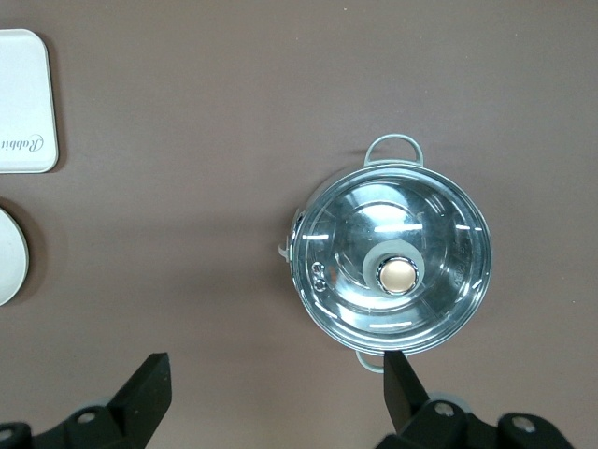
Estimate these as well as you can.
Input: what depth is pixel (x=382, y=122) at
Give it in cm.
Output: Roughly 54.0 centimetres from the viewpoint.
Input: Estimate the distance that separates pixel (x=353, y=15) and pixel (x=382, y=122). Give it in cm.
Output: It's about 15.8 centimetres.
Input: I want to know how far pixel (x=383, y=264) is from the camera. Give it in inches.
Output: I'd estimate 15.0 inches.
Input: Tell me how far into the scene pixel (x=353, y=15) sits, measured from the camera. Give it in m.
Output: About 0.522 metres.
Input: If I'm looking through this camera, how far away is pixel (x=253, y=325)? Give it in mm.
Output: Pixel (x=253, y=325) sits about 604 millimetres away.
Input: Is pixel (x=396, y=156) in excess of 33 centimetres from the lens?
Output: yes
